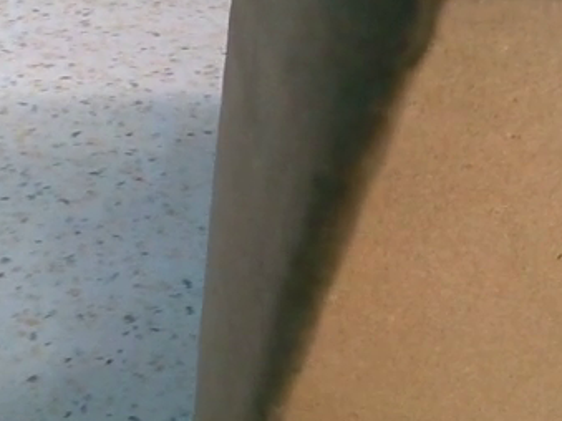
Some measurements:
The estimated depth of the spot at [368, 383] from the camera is 4.8 in.
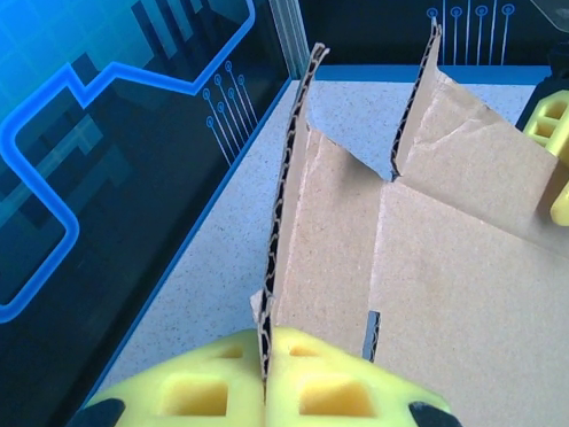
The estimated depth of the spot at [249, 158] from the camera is 28.9 in.
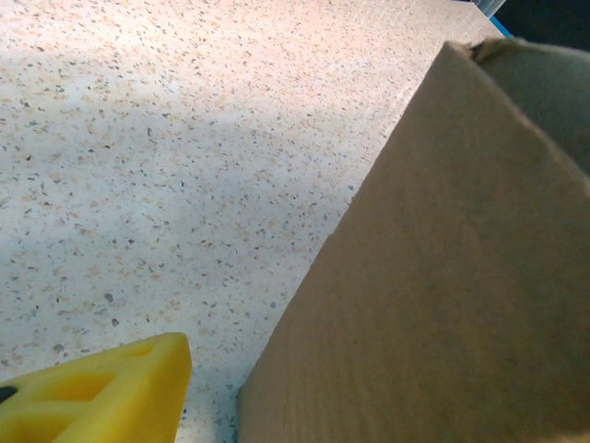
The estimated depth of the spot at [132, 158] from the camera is 8.0 in.
